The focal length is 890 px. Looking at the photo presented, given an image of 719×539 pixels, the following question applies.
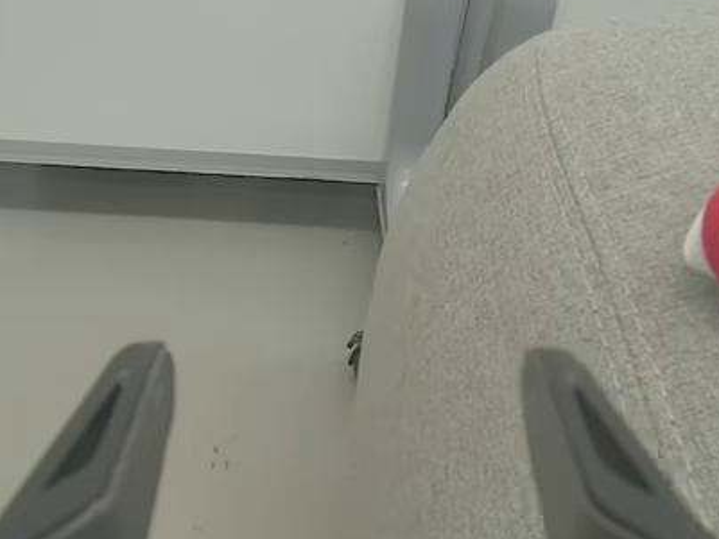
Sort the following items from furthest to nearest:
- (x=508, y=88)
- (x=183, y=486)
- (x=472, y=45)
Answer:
1. (x=472, y=45)
2. (x=183, y=486)
3. (x=508, y=88)

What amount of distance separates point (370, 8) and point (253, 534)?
0.369 metres

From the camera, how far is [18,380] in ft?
1.953

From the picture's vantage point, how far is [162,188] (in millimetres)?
772

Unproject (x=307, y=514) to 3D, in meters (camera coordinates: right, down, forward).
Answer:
(-0.032, 0.153, 0.540)

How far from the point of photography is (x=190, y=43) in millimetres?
639

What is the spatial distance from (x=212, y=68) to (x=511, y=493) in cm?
51.6

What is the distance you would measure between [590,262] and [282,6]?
45.5 cm

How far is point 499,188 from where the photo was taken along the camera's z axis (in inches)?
10.82

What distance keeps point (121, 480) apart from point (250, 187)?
28.09 inches

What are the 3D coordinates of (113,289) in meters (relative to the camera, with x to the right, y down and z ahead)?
(-0.190, 0.016, 0.671)

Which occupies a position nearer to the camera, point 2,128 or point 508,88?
point 508,88

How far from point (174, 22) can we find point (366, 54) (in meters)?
0.141

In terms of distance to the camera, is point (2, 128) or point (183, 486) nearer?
point (183, 486)

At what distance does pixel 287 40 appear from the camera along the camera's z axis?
642mm

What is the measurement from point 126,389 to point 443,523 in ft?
0.457

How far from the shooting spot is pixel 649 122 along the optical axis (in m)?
0.258

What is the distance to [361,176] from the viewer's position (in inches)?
28.34

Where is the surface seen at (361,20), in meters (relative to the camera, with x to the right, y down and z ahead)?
(0.001, -0.178, 0.637)

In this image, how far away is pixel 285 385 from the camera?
618mm

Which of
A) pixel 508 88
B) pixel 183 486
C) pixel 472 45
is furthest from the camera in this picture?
pixel 472 45

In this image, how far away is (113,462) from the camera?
8.7cm

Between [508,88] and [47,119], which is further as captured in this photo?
[47,119]
